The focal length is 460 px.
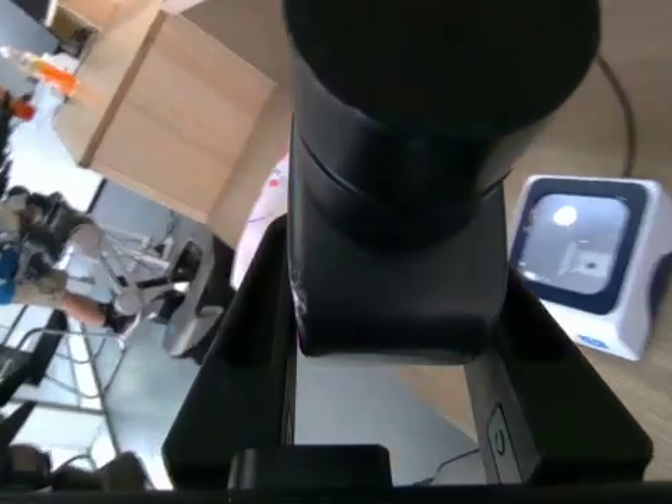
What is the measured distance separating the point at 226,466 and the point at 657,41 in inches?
19.96

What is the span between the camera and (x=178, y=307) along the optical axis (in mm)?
2124

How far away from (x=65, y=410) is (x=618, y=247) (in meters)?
3.006

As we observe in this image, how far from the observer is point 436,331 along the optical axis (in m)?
0.080

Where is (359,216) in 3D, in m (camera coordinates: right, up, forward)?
(0.004, 0.005, 0.068)

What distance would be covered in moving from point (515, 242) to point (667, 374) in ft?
0.427

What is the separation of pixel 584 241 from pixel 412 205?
0.991 feet

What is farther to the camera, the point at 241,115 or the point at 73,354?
the point at 73,354

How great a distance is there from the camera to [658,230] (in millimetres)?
308

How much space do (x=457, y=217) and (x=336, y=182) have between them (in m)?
0.019

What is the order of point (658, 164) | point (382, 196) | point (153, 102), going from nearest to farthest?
point (382, 196)
point (658, 164)
point (153, 102)

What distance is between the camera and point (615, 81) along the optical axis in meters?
0.416

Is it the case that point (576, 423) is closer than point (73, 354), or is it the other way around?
point (576, 423)

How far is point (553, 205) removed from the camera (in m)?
0.341

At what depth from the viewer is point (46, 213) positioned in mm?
1709

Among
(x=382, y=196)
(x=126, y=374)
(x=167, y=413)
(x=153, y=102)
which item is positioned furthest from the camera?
(x=126, y=374)

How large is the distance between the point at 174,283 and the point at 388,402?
122.4 cm

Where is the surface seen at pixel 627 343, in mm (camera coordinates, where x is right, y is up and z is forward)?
(197, -62, 308)

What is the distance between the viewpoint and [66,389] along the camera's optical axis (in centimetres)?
289.4

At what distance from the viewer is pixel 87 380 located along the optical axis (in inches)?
119.66

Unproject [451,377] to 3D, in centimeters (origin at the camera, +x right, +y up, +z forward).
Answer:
(10.4, -11.3, 41.3)

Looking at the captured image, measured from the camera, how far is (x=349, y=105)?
0.156 feet
